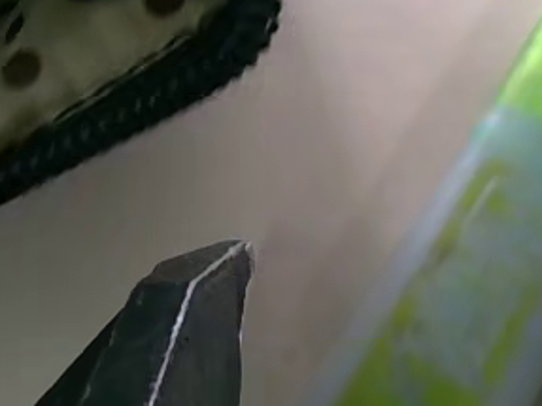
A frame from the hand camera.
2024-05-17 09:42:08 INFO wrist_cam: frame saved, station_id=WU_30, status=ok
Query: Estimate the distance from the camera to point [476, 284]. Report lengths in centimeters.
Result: 9.5
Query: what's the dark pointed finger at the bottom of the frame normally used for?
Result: It looks like a gripper finger, which is used for grasping and holding objects.
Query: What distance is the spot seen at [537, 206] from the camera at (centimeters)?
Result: 9.6
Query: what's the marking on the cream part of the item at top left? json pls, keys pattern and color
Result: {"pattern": "spots", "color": "brown"}
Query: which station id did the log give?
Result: The log gives the station id as WU_30.
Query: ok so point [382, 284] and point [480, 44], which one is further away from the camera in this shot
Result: point [480, 44]
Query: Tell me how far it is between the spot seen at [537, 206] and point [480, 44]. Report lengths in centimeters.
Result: 3.7
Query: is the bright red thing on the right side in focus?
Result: The thing on the right is bright green and whitish, not red, and it's blurry.
